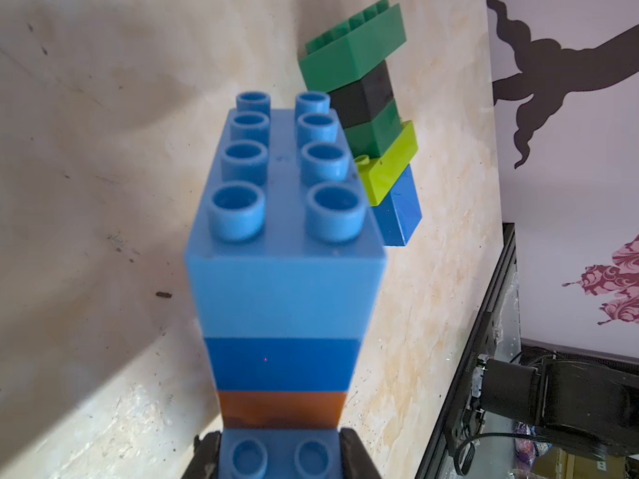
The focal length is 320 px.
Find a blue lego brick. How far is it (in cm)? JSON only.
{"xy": [279, 468], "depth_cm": 7.8}
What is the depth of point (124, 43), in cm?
11.0
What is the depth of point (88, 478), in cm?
10.8
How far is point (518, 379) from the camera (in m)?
0.379
